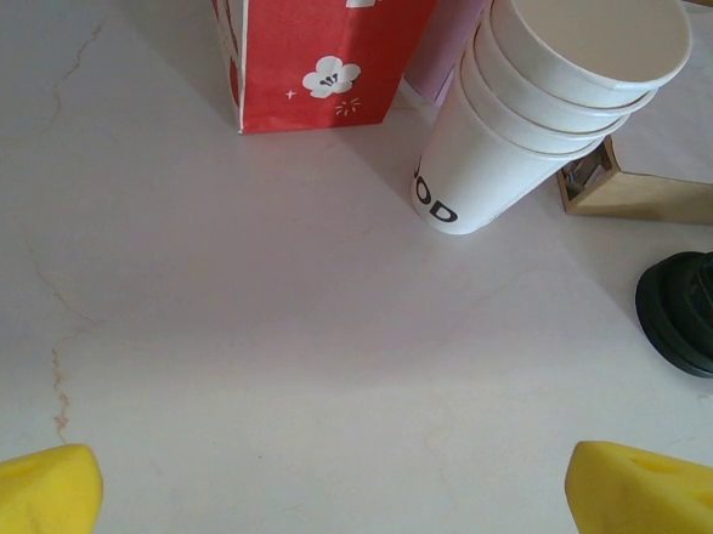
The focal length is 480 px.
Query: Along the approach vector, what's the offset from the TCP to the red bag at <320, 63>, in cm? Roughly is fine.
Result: 25 cm ahead.
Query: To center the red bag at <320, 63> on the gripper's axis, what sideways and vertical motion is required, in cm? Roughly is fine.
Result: Needs 1 cm to the left and 7 cm up to point at the red bag at <320, 63>.
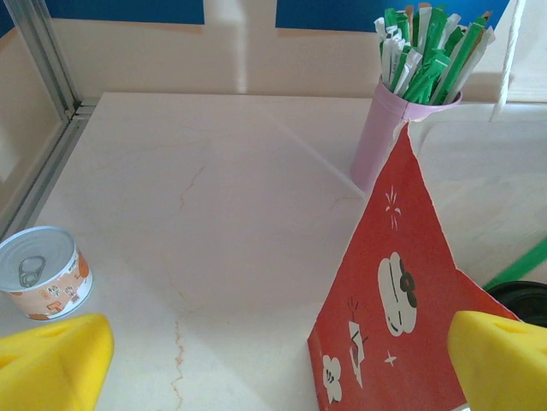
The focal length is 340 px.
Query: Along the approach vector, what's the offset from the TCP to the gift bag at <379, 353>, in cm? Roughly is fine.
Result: 6 cm ahead.
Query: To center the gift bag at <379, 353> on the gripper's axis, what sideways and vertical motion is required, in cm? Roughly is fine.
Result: Needs 5 cm to the right and 7 cm down to point at the gift bag at <379, 353>.
